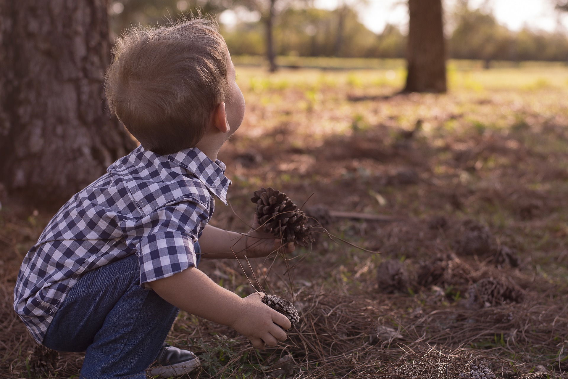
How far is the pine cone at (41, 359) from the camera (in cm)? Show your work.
Endpoints: (41, 344), (41, 377)
True size ≈ 11.7 cm
Size in the image = 377 − 344 = 33 px
Focal length ≈ 450 px
Distance from the camera = focal length × true size ÷ size in the image = 450 × 11.7 ÷ 33 = 159.5 cm
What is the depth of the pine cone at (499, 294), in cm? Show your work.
Endpoints: (468, 299), (523, 292)
True size ≈ 25.4 cm
Size in the image = √((523 − 468)² + (299 − 292)²) = 55 px
Distance from the camera = focal length × true size ÷ size in the image = 450 × 25.4 ÷ 55 = 207.8 cm
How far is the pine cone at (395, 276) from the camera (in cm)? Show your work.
Endpoints: (393, 259), (393, 292)
True size ≈ 16.5 cm
Size in the image = 292 − 259 = 33 px
Distance from the camera = focal length × true size ÷ size in the image = 450 × 16.5 ÷ 33 = 225.0 cm
